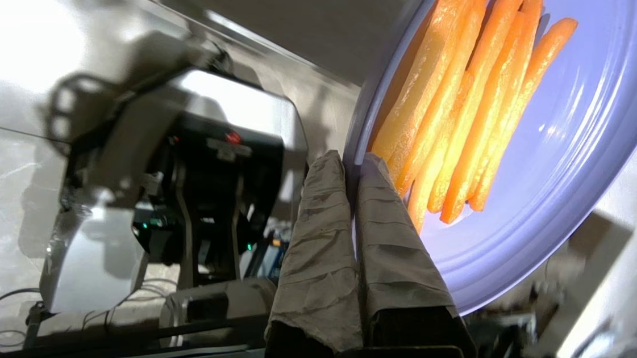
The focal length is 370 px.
Operator: What's the depth of the fries at <459, 109> in this frame, in mm? (Use 'n/a' if it's out of view.)
Robot: 152 millimetres
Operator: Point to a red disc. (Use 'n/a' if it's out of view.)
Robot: n/a
Operator: Give a pixel on the plate, and its distance along the optical axis in mm. (Use 'n/a' if it's out of view.)
Robot: <572, 121>, 203 millimetres
Operator: Depth reading at the spot at <590, 141>, in mm?
Robot: 205 millimetres
